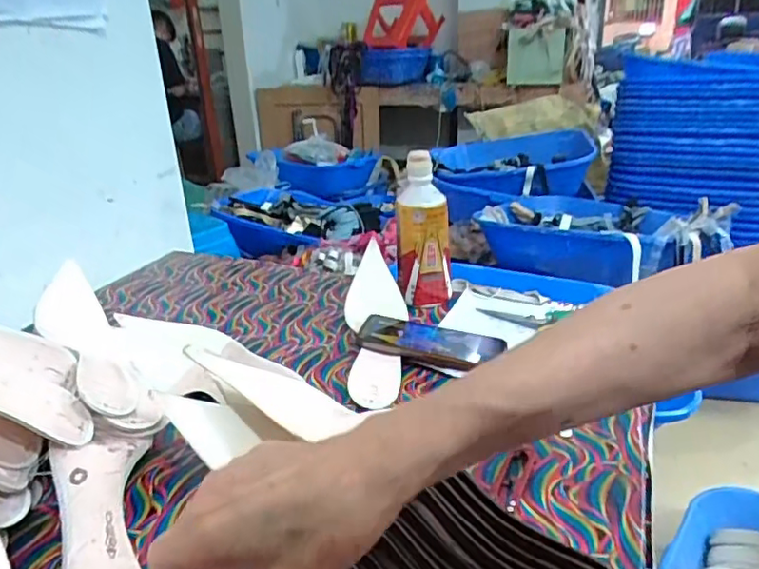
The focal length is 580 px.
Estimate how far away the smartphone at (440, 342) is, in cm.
65.4
